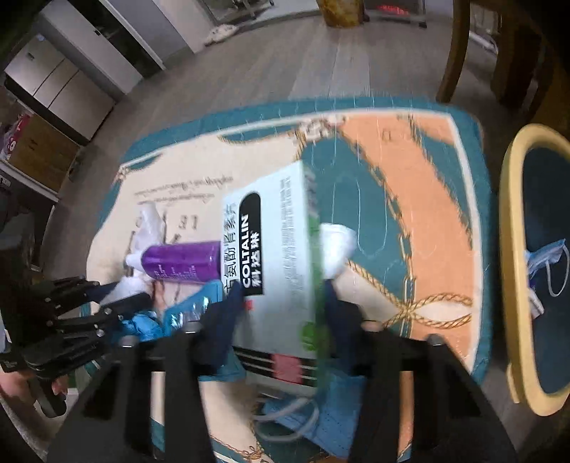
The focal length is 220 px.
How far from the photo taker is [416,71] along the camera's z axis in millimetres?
447

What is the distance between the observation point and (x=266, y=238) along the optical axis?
0.12 meters

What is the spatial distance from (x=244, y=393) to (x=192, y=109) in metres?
0.93

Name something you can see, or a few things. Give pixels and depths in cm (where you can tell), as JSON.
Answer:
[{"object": "Coltalin box", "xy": [274, 256], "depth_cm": 11.4}, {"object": "yellow-rimmed bin", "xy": [513, 271]}]

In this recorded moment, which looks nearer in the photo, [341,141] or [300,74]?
[341,141]

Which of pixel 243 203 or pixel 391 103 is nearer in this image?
pixel 243 203

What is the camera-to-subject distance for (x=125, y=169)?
0.955 feet

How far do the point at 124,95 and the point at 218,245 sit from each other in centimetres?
270.3

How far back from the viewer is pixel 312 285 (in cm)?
9.9

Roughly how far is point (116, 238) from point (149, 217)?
0.304 feet

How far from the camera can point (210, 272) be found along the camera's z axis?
0.479 feet

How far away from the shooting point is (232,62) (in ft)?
2.62

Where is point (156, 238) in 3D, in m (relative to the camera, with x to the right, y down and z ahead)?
(-0.131, 0.005, 0.201)

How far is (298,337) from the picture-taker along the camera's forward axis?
0.10 meters

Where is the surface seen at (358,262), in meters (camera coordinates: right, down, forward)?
(0.049, 0.019, 0.135)

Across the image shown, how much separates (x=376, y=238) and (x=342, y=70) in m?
0.67

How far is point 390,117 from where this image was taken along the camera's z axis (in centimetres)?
15.6

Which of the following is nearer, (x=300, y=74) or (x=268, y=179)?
(x=268, y=179)
